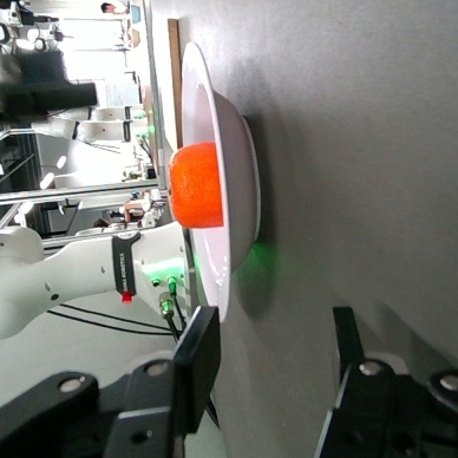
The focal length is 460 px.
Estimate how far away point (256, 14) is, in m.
0.29
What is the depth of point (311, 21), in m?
0.21
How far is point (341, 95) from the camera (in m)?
0.19
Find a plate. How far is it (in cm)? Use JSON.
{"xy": [228, 141], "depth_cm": 28.9}
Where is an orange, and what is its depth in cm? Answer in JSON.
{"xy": [196, 185], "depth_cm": 33.0}
